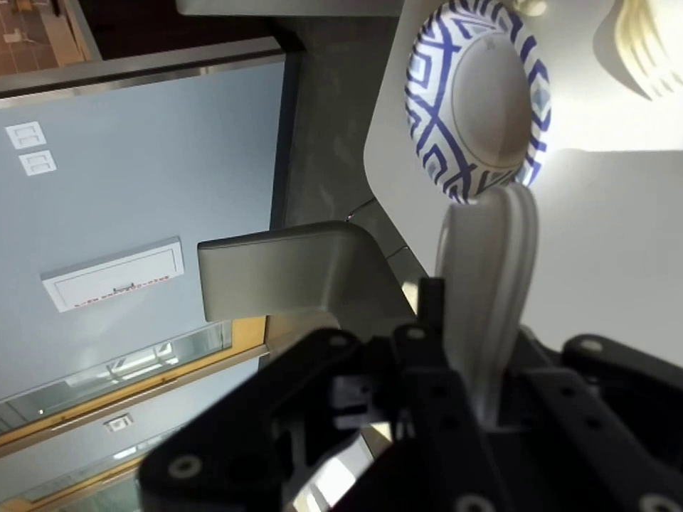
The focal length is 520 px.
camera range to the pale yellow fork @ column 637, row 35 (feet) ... 0.9
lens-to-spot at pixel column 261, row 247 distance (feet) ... 4.3
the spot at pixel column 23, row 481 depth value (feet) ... 12.7
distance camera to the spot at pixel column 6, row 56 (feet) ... 8.7
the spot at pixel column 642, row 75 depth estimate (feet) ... 0.9
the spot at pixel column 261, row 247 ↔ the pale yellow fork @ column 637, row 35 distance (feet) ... 3.6
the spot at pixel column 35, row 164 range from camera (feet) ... 6.5
